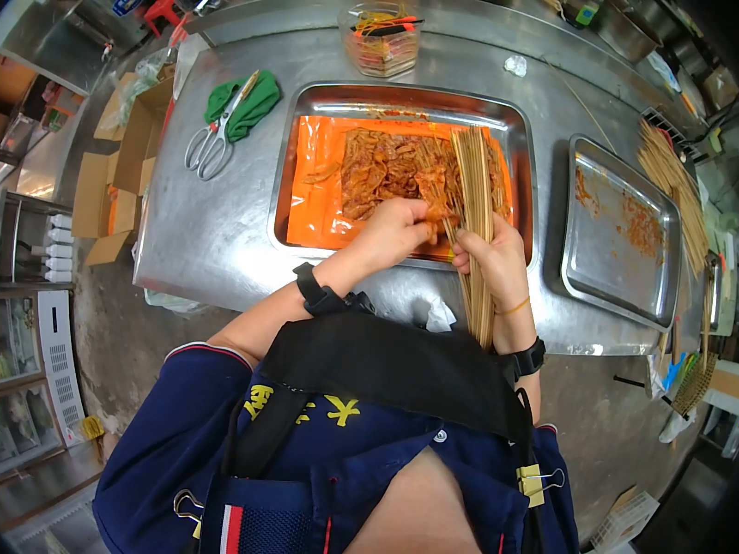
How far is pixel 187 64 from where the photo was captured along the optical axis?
1.508 ft

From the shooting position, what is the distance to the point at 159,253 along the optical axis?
433 mm

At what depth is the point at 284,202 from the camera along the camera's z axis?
40.4 cm

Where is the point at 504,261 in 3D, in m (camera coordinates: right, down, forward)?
(0.140, -0.015, 0.271)

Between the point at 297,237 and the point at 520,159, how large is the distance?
37.1 cm

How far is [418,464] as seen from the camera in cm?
15.9

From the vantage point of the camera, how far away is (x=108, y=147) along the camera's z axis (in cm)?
122.3

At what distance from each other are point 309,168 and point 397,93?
0.193 meters

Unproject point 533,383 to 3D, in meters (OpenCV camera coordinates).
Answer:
(0.206, 0.131, 0.293)

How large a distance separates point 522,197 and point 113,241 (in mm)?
1398

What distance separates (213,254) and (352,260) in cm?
27.7

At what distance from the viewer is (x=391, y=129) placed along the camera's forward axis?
404mm

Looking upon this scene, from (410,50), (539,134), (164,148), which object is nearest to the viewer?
(410,50)

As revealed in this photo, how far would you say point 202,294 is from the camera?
16.88 inches

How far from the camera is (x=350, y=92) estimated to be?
0.397 metres

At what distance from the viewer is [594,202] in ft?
1.313

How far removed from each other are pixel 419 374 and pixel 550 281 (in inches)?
13.03

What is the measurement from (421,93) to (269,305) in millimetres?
398

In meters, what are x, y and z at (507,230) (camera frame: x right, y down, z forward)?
(0.152, -0.050, 0.285)

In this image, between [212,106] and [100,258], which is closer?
[212,106]

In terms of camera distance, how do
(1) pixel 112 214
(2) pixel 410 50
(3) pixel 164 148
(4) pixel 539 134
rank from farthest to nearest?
(1) pixel 112 214
(3) pixel 164 148
(4) pixel 539 134
(2) pixel 410 50

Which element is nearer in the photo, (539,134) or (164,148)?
(539,134)

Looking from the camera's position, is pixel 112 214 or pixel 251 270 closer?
pixel 251 270
